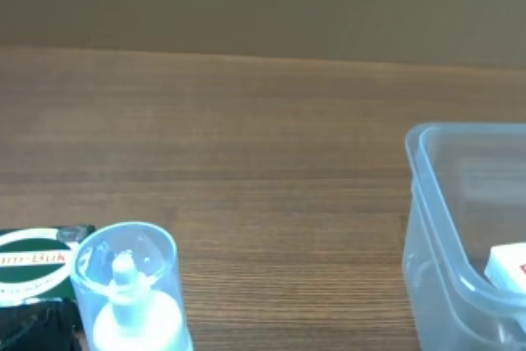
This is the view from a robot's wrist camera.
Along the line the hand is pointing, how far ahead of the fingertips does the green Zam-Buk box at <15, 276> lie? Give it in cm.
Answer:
About 14.8cm along the axis.
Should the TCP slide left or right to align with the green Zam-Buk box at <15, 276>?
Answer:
Confirmed: left.
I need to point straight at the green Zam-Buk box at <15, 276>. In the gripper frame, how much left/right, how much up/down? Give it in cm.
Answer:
It's 16.9cm to the left and 11.5cm down.
